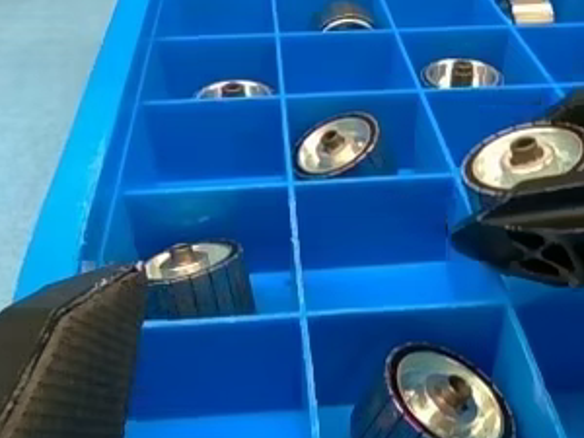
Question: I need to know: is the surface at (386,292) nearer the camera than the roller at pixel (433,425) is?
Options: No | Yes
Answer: No

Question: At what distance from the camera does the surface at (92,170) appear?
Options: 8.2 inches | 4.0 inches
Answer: 8.2 inches

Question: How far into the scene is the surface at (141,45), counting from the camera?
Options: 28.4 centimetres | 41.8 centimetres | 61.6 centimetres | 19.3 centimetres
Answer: 28.4 centimetres

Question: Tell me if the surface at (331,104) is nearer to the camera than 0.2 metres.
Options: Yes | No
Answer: No

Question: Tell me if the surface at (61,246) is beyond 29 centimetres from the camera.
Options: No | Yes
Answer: No

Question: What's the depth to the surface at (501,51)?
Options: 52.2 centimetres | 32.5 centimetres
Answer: 32.5 centimetres

